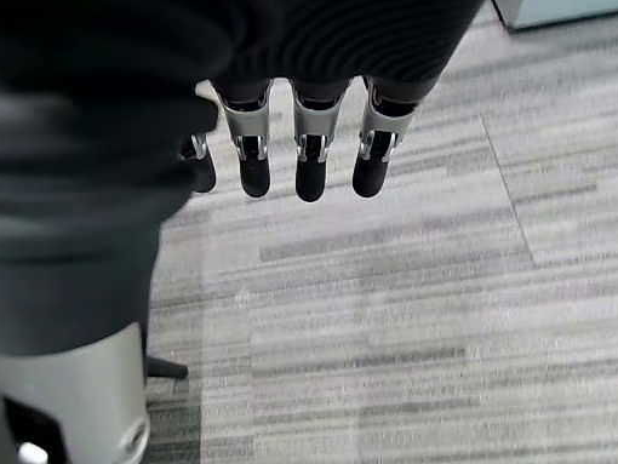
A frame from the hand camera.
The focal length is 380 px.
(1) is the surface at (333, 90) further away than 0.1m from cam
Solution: Yep
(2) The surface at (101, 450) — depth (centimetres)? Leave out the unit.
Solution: 5.5
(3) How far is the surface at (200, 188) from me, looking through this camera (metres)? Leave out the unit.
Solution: 0.164
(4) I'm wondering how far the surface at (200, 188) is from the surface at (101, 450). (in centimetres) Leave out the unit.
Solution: 12.2
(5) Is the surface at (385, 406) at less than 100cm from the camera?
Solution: Yep
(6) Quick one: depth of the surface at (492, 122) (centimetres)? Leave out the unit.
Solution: 73.3
